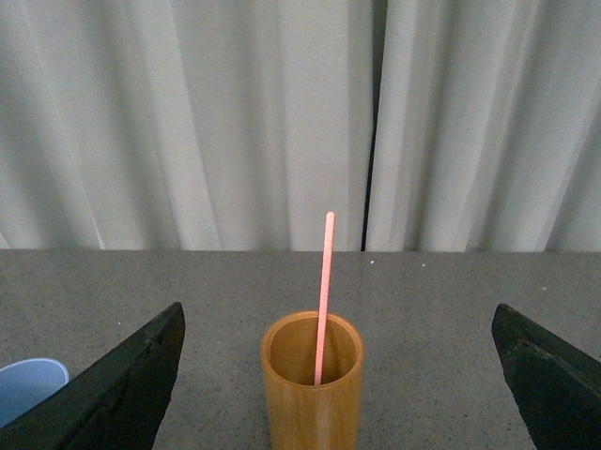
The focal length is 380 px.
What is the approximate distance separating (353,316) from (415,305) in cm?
9.3

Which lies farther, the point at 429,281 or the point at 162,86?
the point at 429,281

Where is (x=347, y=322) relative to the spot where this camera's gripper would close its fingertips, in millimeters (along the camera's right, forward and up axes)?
(31, 208, -54)

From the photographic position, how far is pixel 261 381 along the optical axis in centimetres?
41.7

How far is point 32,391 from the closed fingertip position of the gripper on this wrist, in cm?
33.2

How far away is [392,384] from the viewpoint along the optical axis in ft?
1.343

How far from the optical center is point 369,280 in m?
0.576

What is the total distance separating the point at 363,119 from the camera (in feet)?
1.779

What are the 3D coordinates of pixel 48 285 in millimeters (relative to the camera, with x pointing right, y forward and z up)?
(-394, 578, -87)

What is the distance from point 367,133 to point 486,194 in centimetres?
23.5

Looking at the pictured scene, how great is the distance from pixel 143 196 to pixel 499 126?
57.8 cm

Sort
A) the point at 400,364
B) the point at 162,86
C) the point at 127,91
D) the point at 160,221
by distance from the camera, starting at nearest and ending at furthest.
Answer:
1. the point at 400,364
2. the point at 162,86
3. the point at 127,91
4. the point at 160,221

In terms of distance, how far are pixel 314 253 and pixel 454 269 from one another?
0.231 m

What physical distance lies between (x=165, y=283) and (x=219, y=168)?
0.647 ft

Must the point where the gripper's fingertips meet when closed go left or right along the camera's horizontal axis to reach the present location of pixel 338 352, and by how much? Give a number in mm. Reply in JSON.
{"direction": "right", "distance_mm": 25}

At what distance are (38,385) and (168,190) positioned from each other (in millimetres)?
370

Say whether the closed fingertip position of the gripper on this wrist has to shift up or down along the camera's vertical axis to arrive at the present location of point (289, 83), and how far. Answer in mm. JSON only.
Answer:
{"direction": "up", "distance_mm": 224}

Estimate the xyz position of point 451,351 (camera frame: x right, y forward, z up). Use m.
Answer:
(0.182, 0.451, -0.147)

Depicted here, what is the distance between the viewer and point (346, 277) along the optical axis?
58.6 cm

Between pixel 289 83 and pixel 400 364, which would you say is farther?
pixel 289 83

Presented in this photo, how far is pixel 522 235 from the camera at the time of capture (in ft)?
2.087

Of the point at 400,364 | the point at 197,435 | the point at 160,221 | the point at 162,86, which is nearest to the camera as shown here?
the point at 197,435

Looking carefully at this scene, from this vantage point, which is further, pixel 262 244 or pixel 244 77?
pixel 262 244

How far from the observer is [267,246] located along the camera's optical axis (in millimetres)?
687

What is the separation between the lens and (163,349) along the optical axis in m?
0.085

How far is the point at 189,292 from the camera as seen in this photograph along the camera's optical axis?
0.557 metres

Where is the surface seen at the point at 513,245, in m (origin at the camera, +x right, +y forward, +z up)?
(0.373, 0.654, -0.027)
